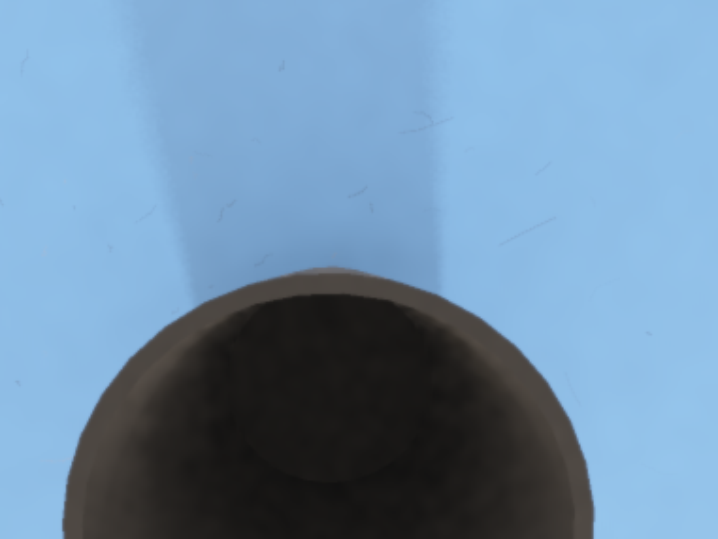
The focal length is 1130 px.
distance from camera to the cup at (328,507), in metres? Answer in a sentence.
From the viewpoint of this photo, the cup at (328,507) is 0.263 metres away.
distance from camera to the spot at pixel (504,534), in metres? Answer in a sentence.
From the viewpoint of this photo, the spot at pixel (504,534) is 0.202 metres away.
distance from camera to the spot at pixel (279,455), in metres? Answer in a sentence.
From the viewpoint of this photo, the spot at pixel (279,455) is 0.276 metres away.
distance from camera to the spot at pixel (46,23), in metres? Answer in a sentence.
From the viewpoint of this photo, the spot at pixel (46,23) is 0.267 metres away.
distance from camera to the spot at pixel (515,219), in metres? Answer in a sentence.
From the viewpoint of this photo, the spot at pixel (515,219) is 0.275 metres away.
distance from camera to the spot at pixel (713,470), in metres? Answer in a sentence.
From the viewpoint of this photo, the spot at pixel (713,470) is 0.284 metres away.
